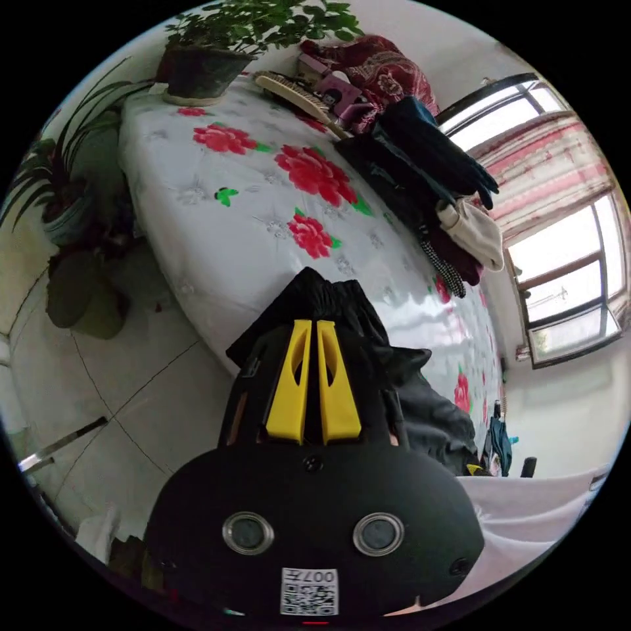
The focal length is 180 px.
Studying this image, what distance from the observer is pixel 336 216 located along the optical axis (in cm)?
31.5

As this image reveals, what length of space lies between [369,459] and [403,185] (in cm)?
62.5

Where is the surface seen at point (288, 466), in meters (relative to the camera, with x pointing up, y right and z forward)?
(-0.044, -0.009, 0.045)

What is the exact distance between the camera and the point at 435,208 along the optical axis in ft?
1.43

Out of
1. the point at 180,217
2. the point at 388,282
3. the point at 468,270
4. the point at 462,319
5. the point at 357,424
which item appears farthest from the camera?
the point at 462,319

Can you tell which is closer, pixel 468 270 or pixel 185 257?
pixel 185 257

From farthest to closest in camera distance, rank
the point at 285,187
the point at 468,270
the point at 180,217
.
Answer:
the point at 468,270
the point at 285,187
the point at 180,217

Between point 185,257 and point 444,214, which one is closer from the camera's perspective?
point 185,257

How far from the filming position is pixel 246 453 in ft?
0.16

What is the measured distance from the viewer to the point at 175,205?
0.16 metres

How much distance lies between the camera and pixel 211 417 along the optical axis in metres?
0.78

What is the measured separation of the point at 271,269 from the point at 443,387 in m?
0.48

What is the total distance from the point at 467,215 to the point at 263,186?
60.5 centimetres

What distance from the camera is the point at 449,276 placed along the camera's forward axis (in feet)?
1.89

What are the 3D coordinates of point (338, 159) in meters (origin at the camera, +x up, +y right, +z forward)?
(0.458, 0.057, 0.404)

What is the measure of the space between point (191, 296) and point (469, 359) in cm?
90.3

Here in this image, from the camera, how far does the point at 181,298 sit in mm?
193

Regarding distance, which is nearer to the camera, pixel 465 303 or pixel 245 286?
pixel 245 286

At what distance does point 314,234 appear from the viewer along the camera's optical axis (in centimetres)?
26.9

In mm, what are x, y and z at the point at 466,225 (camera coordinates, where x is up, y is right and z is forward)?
(292, 452, 408)

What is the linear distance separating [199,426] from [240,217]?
99.5 centimetres

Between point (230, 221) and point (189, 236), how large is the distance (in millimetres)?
52

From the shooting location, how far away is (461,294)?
1.910ft
